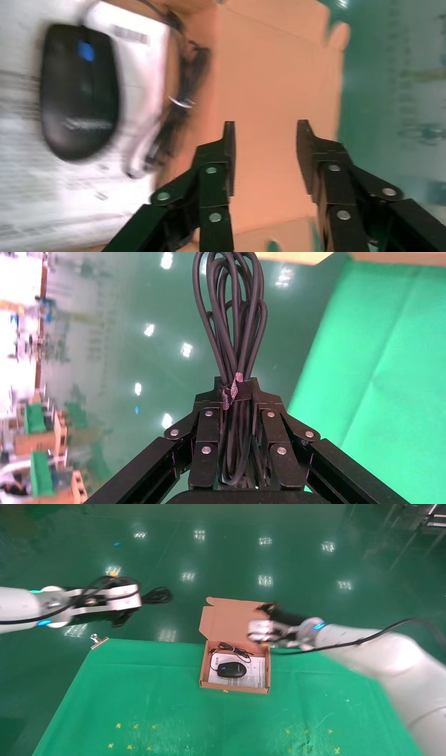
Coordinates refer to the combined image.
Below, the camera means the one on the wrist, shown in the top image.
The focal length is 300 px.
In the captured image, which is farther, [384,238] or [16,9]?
[16,9]

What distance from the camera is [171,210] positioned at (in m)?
0.108

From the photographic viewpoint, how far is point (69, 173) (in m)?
0.261

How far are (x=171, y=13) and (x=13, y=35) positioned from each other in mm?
136

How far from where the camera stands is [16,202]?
0.238 m

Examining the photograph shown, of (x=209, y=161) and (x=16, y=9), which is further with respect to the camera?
(x=16, y=9)

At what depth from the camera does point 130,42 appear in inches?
11.48

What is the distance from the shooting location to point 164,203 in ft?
0.360

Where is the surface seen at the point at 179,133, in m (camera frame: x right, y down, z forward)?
(-0.043, 0.008, 0.305)

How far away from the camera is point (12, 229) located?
0.237 m

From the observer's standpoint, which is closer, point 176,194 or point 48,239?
point 176,194

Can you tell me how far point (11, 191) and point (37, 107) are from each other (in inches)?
2.57

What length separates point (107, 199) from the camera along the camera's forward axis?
281 millimetres

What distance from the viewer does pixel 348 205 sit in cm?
10.0

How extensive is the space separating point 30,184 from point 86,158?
0.043m

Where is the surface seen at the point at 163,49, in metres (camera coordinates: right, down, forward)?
(-0.060, -0.078, 0.314)

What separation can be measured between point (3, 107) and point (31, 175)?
0.054 meters
